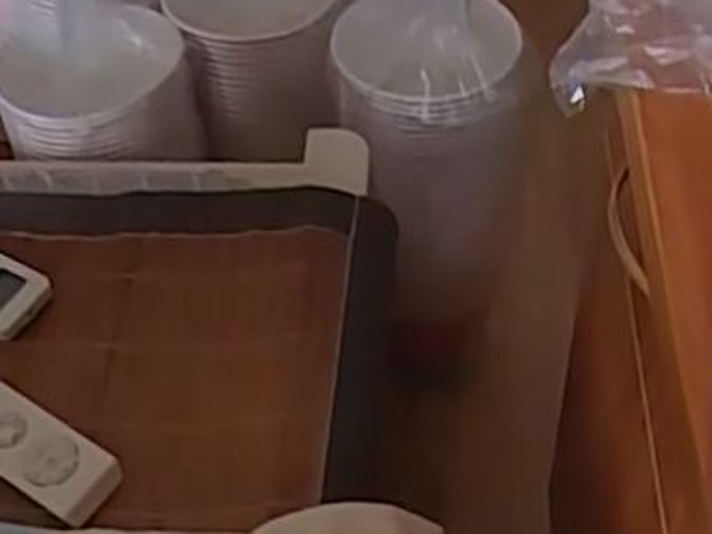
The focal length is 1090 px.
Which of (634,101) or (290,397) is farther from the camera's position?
(290,397)

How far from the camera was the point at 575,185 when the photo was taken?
1001 millimetres

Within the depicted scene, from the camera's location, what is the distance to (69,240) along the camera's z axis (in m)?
0.786

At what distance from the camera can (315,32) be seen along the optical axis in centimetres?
91.4

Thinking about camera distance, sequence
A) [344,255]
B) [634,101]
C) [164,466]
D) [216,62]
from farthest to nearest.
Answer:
[216,62]
[344,255]
[164,466]
[634,101]

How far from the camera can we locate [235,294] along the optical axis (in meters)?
0.748

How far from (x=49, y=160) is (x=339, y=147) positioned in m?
0.234

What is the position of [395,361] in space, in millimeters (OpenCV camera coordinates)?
(41, 98, 1128)

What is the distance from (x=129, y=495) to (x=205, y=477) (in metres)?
0.048

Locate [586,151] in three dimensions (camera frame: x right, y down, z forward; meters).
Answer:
(0.201, -0.100, 0.946)

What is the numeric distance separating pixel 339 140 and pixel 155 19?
8.07 inches

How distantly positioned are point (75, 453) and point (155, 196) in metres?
0.219

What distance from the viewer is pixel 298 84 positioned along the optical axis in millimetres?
908

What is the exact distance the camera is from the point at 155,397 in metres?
0.705

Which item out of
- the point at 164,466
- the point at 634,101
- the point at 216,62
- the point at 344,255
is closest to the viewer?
the point at 634,101

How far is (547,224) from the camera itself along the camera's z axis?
3.491 ft

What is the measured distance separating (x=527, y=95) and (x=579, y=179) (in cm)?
15.2

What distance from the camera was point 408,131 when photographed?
35.39 inches

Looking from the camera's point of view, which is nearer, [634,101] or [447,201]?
[634,101]

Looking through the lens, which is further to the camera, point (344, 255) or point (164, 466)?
point (344, 255)

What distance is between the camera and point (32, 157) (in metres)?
0.882

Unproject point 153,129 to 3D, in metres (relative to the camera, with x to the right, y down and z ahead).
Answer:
(-0.160, -0.108, 0.865)

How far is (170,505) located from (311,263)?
0.193 meters
